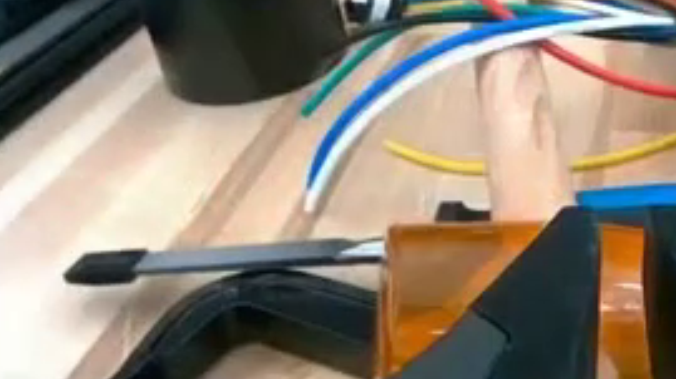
Operator: Distance of the spot at pixel (287, 109) from the lens? Reply in plain English.
Robot: Roughly 446 millimetres.
Operator: Tell me by how much the spot at pixel (332, 76) is farther from the camera than the spot at pixel (586, 202). Reply in plain English.
Robot: Estimated 192 millimetres.
Operator: Looking at this photo, what's the depth of the spot at pixel (91, 86)? Reply in plain English.
Robot: 516 millimetres from the camera.
Operator: What's the z-distance of the spot at pixel (169, 156) from the camera? Reply in plain English.
Robot: 431 millimetres.
Operator: Need depth of the spot at pixel (114, 114) from the camera. Reply in plain English.
Robot: 482 millimetres from the camera.
